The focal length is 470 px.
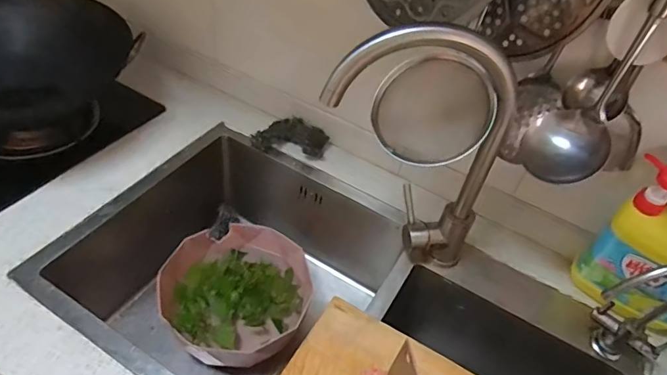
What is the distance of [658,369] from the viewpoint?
2.106 feet

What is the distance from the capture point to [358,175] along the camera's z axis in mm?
836

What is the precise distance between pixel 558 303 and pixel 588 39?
367 millimetres

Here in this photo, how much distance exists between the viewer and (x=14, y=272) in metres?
0.605

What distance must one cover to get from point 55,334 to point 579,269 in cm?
69.9

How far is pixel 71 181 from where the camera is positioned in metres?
0.724

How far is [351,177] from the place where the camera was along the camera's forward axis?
83.6 cm

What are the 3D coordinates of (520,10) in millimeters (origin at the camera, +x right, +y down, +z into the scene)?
(212, -200, 534)

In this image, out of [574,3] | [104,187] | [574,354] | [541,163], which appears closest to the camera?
[574,3]

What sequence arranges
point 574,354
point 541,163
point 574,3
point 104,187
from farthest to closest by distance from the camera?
point 104,187
point 574,354
point 541,163
point 574,3

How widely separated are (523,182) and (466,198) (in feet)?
0.487

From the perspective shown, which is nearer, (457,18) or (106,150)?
(457,18)

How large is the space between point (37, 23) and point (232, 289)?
1.952 feet

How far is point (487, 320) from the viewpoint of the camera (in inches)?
27.94

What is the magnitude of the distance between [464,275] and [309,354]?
0.270 m

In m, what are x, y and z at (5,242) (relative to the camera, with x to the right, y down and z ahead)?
(-0.445, 0.075, 0.629)

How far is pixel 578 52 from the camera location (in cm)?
58.1

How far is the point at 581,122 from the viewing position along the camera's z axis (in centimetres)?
51.7

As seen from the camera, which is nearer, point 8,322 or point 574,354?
point 8,322

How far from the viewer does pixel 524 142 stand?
0.551 metres

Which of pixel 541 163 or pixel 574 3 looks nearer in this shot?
pixel 574 3

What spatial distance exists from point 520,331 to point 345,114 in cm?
45.0

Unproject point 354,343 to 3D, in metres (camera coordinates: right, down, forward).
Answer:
(0.026, 0.194, 0.580)
